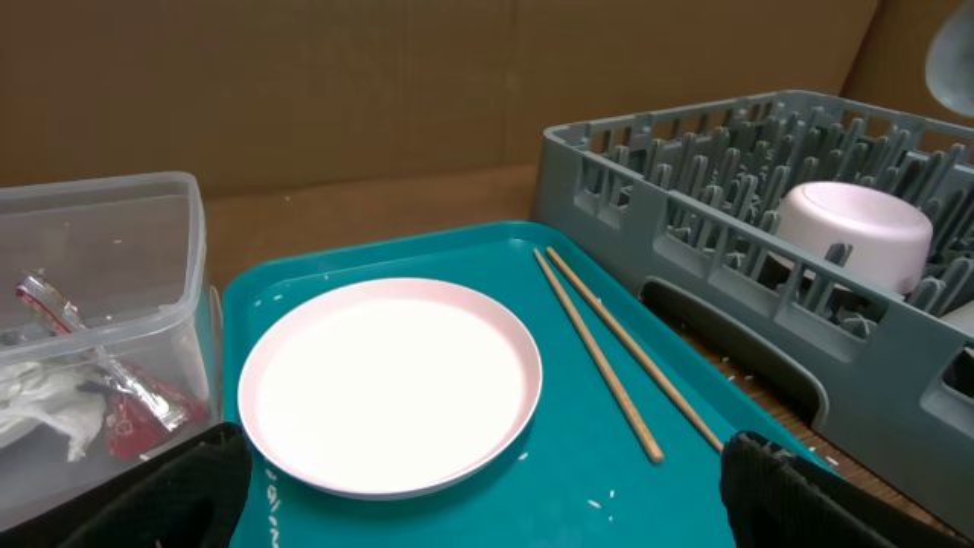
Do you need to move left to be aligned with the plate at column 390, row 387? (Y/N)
Y
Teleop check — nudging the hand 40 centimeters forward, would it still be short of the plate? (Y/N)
N
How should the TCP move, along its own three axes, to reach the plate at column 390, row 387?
left: 6.3 centimeters / down: 13.3 centimeters / forward: 18.4 centimeters
